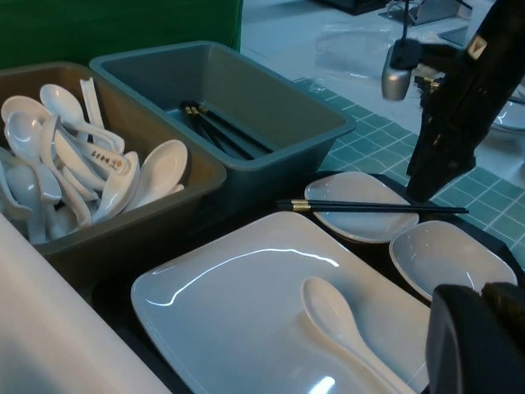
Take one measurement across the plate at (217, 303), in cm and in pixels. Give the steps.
True span ≈ 28.6 cm
Edges: (132, 304), (419, 301)
Span in pixels = √((419 − 132)² + (304 − 301)²) = 287 px
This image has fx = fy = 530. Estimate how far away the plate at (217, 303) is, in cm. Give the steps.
Depth = focal length × true span / span in pixels = 530 × 28.6 / 287 = 52.8 cm
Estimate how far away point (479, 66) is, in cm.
48.2
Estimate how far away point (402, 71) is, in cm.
51.2
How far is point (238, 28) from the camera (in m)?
0.923
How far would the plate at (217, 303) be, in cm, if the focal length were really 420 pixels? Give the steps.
Depth = focal length × true span / span in pixels = 420 × 28.6 / 287 = 41.9 cm
